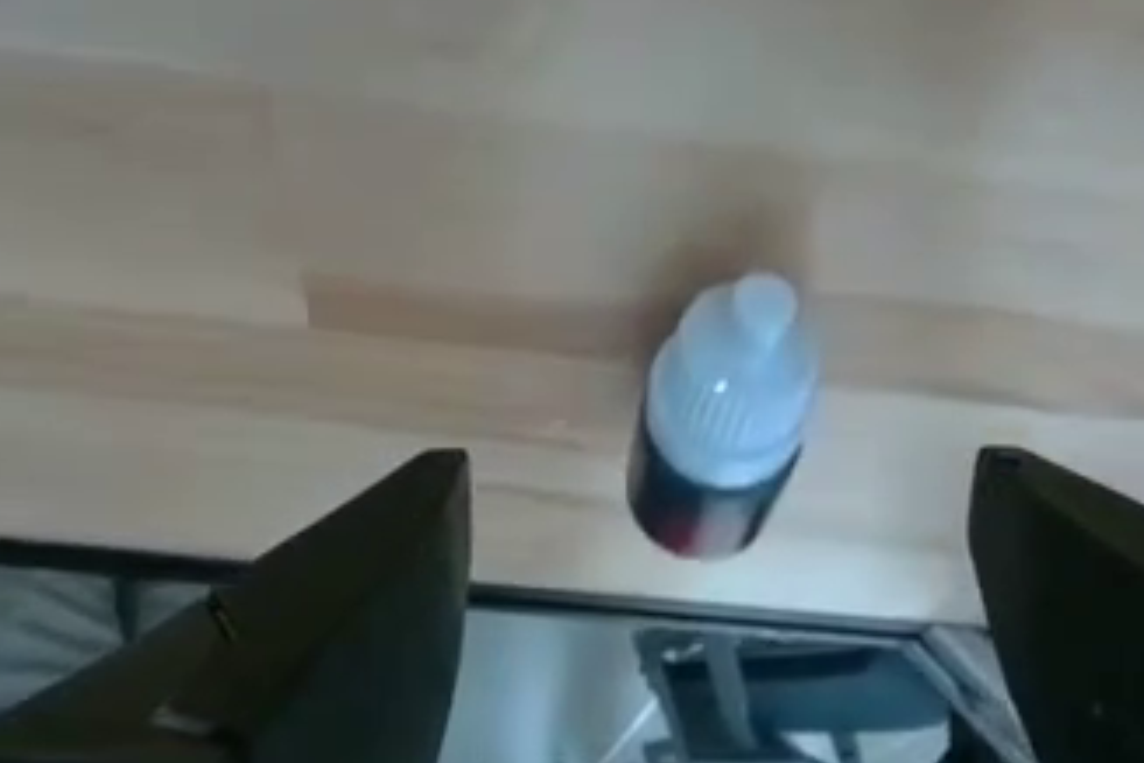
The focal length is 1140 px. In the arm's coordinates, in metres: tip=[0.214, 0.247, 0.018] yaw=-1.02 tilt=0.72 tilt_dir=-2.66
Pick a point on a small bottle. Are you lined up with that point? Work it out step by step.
Small bottle: at (722, 421)
Spot straight below the gripper: (749, 412)
Offset right in the picture ≈ -0.003 m
Offset up in the picture ≈ -0.002 m
Picture right, in the arm's axes = (cos(yaw), sin(yaw)) = (cos(-1.02), sin(-1.02)) = (0.523, -0.852)
Picture up, in the arm's axes = (-sin(yaw), cos(yaw)) = (0.852, 0.523)
Move = offset right * picture right + offset up * picture up = -0.003 * (0.523, -0.852) + (-0.002) * (0.852, 0.523) = (-0.003, 0.002) m
Target = tip + move = (0.214, 0.247) + (-0.003, 0.002) = (0.211, 0.249) m
Length of the move = sqrt((-0.003)^2 + 0.002^2) = 0.004 m
Lined up (within 0.02 m)? 0.004 < 0.02, so yes
